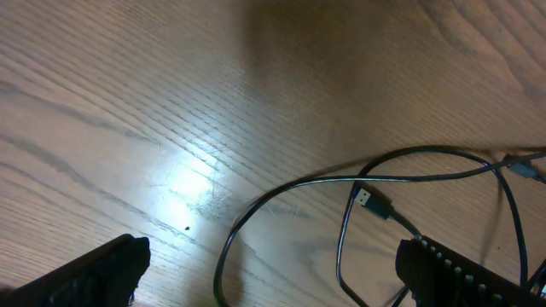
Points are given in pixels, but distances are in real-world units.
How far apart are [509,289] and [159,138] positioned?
226 mm

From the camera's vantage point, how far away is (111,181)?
0.776ft

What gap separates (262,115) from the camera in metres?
0.23

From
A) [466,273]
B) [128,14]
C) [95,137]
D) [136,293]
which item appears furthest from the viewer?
[136,293]

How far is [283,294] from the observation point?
0.923 ft

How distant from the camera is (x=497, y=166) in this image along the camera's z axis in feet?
0.81

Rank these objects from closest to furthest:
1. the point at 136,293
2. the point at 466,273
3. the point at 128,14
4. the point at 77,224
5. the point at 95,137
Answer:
the point at 466,273 → the point at 128,14 → the point at 95,137 → the point at 77,224 → the point at 136,293

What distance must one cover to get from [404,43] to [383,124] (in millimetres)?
65

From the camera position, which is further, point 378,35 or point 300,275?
point 300,275

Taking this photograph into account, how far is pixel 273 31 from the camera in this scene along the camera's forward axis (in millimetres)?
207

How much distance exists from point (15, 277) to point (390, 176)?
36.2cm

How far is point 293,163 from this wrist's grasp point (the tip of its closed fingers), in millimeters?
147

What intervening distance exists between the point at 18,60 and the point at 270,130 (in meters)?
0.20

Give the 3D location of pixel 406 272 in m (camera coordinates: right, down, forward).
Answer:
(0.047, 0.042, 0.098)

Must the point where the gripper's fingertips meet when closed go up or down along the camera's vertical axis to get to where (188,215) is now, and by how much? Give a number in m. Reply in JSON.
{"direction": "down", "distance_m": 0.022}

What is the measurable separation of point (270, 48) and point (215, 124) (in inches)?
2.91

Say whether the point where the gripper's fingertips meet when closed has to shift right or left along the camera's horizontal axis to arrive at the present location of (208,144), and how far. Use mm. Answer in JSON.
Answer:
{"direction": "left", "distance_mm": 54}

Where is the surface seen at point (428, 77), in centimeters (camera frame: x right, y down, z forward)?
(12.4, -6.2, 22.3)

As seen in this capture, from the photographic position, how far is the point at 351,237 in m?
0.27

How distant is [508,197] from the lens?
259 mm

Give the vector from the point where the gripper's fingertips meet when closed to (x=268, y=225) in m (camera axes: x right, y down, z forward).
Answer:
(-0.005, 0.033, 0.162)

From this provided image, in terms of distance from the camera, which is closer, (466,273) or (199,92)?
(466,273)

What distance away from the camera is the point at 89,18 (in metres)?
0.20

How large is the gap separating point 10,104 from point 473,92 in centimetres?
37.2

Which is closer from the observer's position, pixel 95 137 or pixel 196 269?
pixel 95 137

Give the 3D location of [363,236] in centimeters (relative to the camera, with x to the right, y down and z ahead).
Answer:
(8.4, 7.9, 26.5)

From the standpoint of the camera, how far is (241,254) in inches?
10.42
